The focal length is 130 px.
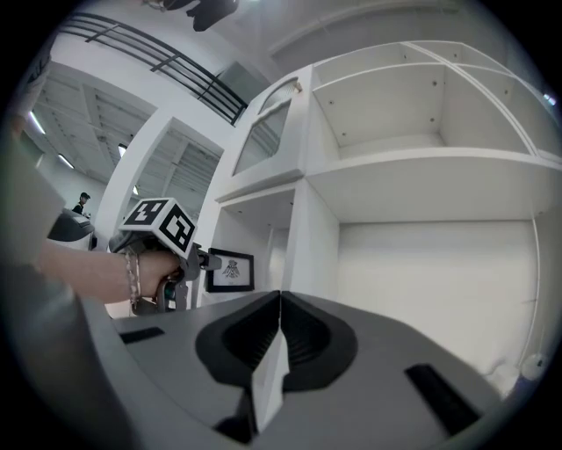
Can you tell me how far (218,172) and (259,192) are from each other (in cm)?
135.1

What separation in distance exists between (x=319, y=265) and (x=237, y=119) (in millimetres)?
2600

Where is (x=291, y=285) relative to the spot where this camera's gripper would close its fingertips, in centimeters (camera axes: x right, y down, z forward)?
(1.8, 2.3, 5.1)

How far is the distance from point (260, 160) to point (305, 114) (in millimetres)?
139

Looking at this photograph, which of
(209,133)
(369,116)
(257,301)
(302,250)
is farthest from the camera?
(209,133)

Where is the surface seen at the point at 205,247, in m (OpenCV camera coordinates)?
(-0.604, 0.176, 0.940)

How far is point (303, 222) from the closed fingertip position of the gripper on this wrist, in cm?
10.6

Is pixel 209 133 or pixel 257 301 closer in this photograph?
pixel 257 301

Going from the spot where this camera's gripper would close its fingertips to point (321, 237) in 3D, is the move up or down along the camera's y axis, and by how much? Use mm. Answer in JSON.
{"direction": "up", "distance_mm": 29}

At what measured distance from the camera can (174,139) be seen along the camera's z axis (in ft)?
4.687

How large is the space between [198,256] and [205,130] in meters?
1.808

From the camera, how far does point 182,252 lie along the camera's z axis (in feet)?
0.483

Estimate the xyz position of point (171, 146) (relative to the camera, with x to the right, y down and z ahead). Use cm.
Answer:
(-177.5, -125.4, 154.3)

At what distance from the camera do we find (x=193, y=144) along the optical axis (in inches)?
55.16

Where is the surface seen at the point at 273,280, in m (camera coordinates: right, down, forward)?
(-0.035, 0.207, 0.467)

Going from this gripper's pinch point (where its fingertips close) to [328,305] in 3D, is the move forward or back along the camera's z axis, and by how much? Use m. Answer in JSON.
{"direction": "back", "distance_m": 0.027}

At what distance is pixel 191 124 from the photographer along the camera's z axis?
113.8cm

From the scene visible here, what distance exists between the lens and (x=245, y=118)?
60.14 inches

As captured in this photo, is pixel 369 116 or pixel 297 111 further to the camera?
pixel 369 116

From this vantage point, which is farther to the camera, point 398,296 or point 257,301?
point 398,296

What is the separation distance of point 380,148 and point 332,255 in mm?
406

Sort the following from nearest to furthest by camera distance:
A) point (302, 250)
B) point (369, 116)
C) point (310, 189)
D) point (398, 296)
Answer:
point (302, 250) < point (310, 189) < point (398, 296) < point (369, 116)

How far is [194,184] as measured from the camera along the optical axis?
9.122 feet

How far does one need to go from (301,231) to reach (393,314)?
32.5 cm

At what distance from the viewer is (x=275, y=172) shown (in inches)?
8.74

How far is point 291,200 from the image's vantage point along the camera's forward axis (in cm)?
25.3

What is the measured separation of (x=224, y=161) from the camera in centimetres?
132.1
